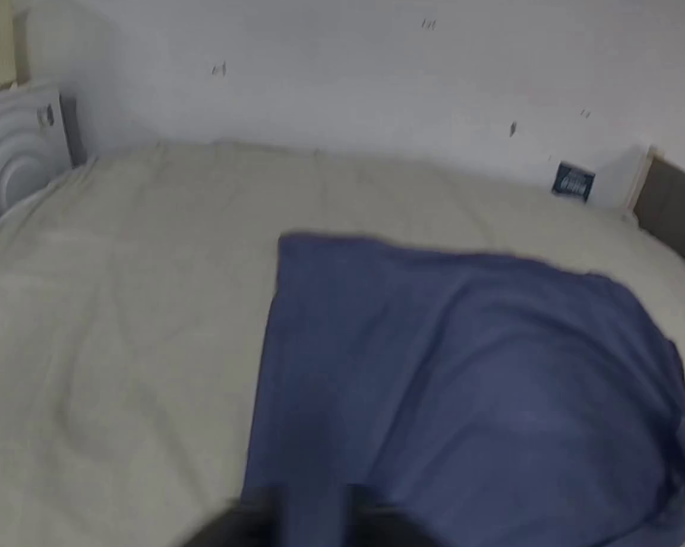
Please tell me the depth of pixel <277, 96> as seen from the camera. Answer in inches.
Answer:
Roughly 40.3in.
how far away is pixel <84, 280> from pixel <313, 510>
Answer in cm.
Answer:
Roughly 39.4cm.
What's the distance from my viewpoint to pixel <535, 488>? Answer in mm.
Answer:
Roughly 206mm.
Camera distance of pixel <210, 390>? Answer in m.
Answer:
Roughly 0.256m.
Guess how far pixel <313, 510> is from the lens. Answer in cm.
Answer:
Roughly 18.5cm.
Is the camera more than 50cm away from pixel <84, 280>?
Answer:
Nope.
